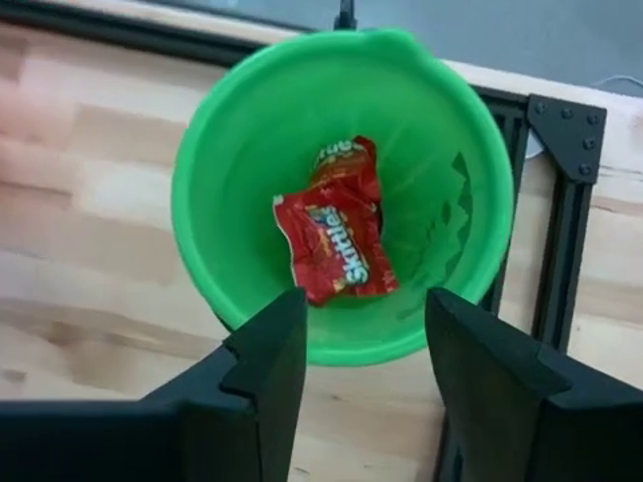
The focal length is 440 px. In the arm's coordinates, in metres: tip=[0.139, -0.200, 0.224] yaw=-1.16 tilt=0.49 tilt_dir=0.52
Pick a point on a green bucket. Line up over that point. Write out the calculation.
Green bucket: at (212, 188)
Where the gripper would land: (368, 300)
Error right in the image: about -0.086 m
Error up in the image: about 0.060 m
Image right, in the arm's axes = (cos(yaw), sin(yaw)) = (cos(-1.16), sin(-1.16)) = (0.399, -0.917)
Image up, in the arm's axes = (-sin(yaw), cos(yaw)) = (0.917, 0.399)
Move = error right * image right + error up * image up = -0.086 * (0.399, -0.917) + 0.060 * (0.917, 0.399) = (0.021, 0.103) m
New position = tip + move = (0.139, -0.200) + (0.021, 0.103) = (0.160, -0.097) m
Distance to move = sqrt(0.021^2 + 0.103^2) = 0.105 m
Lined up to begin with (within 0.02 m)? 0.105 >= 0.02, so no
